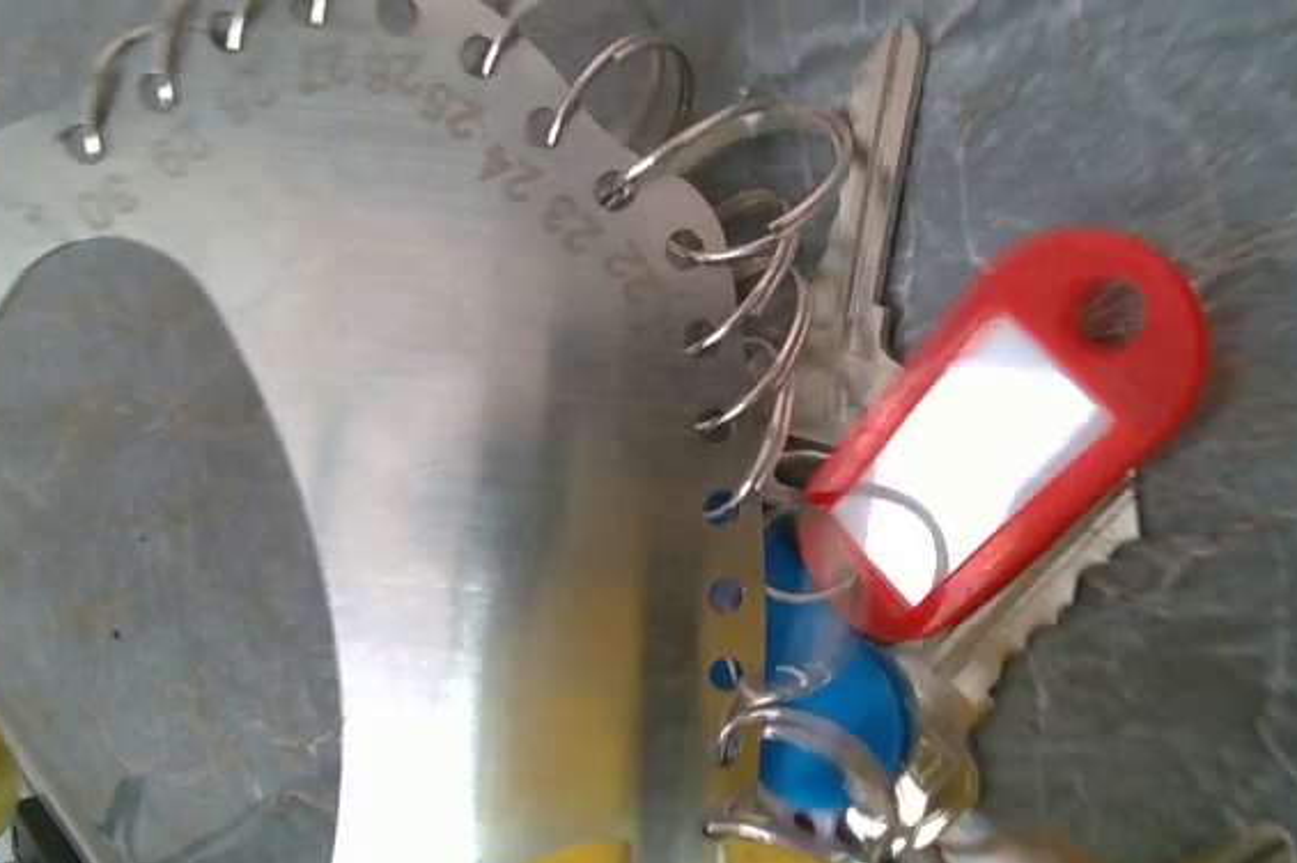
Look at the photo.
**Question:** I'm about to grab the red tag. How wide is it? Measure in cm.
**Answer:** 2.3 cm.

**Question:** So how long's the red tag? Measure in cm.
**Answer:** 4.3 cm.

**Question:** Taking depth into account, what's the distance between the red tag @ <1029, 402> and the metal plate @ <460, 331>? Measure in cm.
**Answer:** 6.0 cm.

